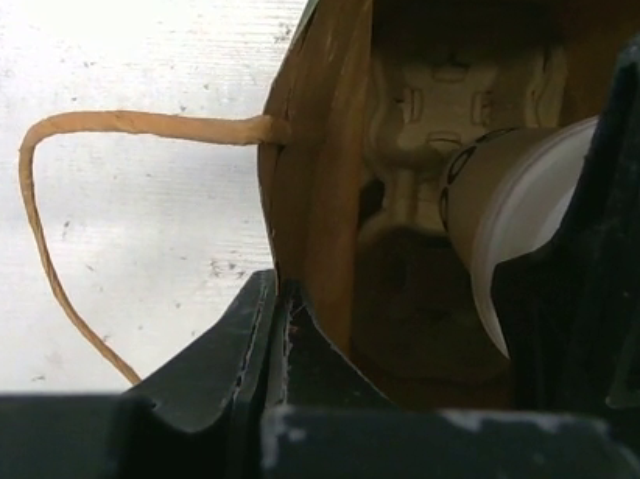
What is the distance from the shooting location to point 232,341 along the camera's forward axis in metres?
0.10

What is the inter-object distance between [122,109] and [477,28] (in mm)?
212

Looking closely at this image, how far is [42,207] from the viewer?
1.240 ft

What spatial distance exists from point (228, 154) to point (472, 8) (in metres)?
0.17

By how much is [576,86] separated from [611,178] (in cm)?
25.3

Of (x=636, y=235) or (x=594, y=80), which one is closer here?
(x=636, y=235)

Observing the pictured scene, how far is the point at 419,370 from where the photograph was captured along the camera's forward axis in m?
0.33

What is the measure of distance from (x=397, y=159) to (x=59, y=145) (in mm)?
207

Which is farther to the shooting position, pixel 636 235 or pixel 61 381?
pixel 61 381

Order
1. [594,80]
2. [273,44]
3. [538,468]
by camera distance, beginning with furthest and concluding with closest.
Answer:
[273,44]
[594,80]
[538,468]

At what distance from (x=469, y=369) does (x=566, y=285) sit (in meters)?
0.21

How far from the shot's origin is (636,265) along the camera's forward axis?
78 millimetres

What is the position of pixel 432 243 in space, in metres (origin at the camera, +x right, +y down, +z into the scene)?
(0.059, 0.002, 0.328)

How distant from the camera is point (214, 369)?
8.8cm

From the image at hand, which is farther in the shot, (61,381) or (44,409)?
(61,381)

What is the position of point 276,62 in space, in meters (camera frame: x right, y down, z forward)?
(-0.027, -0.108, 0.369)

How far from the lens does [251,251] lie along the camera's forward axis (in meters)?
0.39

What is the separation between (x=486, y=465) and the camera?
0.106 ft

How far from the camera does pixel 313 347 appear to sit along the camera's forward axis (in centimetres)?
9.8

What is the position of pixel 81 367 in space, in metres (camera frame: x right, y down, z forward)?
(-0.158, 0.085, 0.404)

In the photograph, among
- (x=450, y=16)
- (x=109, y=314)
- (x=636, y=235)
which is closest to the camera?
(x=636, y=235)

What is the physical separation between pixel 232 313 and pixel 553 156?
0.348 ft

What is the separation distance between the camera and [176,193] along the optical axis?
0.38m
